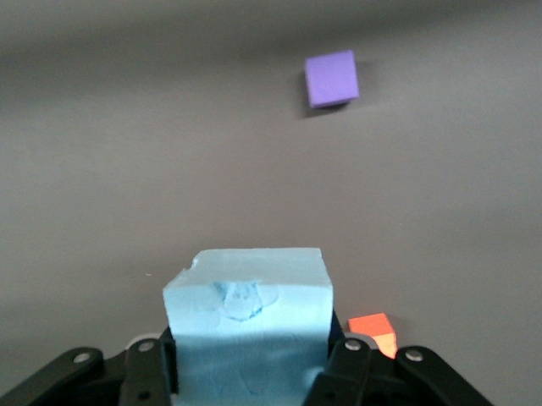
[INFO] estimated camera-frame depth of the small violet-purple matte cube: 433mm.
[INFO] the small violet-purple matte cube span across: 65mm.
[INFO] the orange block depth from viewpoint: 523mm.
